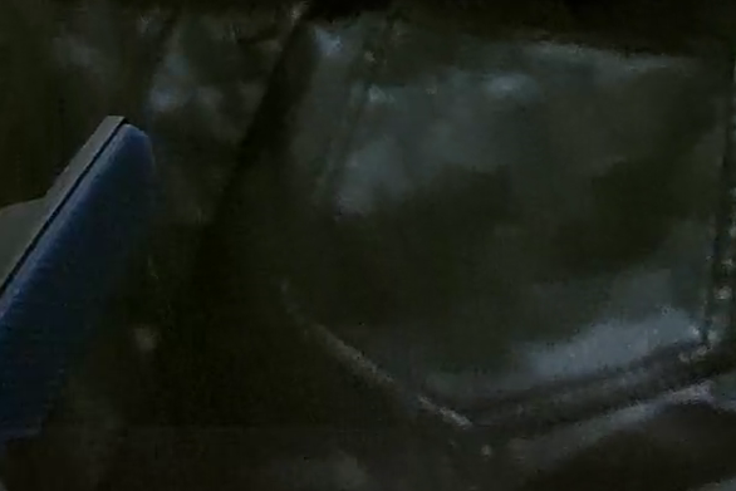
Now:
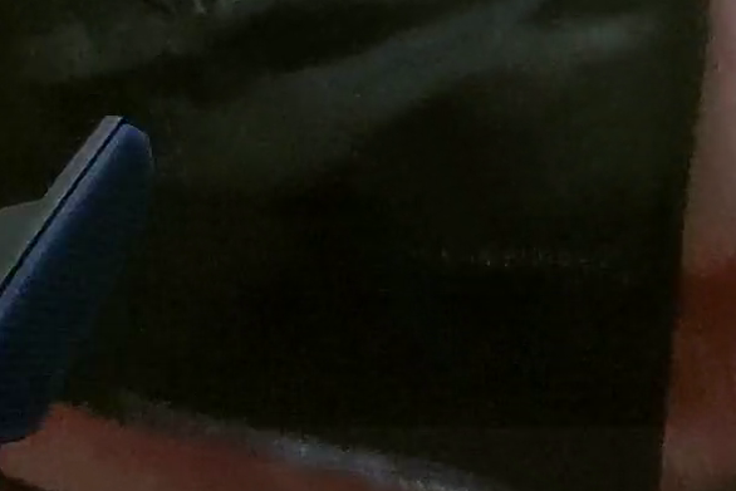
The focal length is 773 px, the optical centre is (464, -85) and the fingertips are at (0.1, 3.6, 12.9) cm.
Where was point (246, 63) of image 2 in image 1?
out of view
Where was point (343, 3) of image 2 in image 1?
[633, 456]
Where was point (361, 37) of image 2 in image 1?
[656, 488]
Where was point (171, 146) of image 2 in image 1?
out of view
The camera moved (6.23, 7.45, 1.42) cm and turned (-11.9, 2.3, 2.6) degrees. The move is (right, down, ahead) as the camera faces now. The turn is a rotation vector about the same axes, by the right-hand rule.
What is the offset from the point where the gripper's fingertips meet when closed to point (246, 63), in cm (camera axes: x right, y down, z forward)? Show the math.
Same point in image 1: out of view, so can't triangulate
Depth by eye ≈ 14.8 cm
Right of the camera ≈ -4.3 cm
Down from the camera ≈ 3.0 cm
Offset = (right, down, depth) - fingertips = (-4.3, 3.0, 14.8) - (0.1, 3.6, 12.9) = (-4.4, -0.6, 1.9) cm
Would the fingertips close on that exact spot? no
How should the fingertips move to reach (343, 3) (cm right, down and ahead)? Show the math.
Same point in image 1: (633, 456)
Lens distortion: too large to triangulate
Depth by eye ≈ 15.2 cm
Right of the camera = (x - centre x) * depth / focal length = (343 - 464) * 15.2 / 773 = -2.4 cm
Down from the camera = (y - centre y) * depth / focal length = (3 - (-85)) * 15.2 / 773 = 1.7 cm
Offset = (right, down, depth) - fingertips = (-2.4, 1.7, 15.2) - (0.1, 3.6, 12.9) = (-2.5, -1.9, 2.3) cm
Would the fingertips close on that exact spot? no
